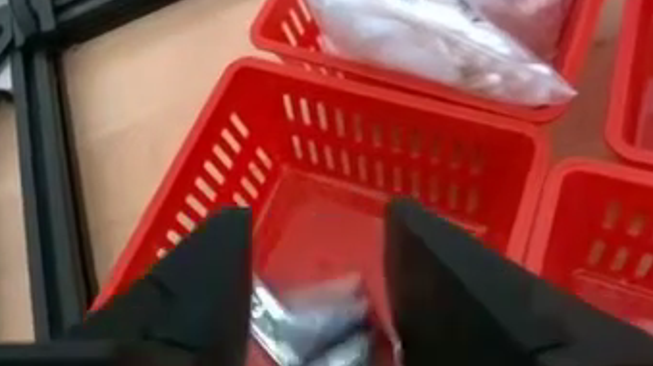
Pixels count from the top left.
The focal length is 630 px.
(1) Would moving the gripper 20 centimeters in its pointing direction leave it still before the red tray @ 409,172?
Solution: No
(2) What's the sideways correction so the jaws line up with the red tray @ 409,172?
Solution: Probably 5 centimeters to the right.
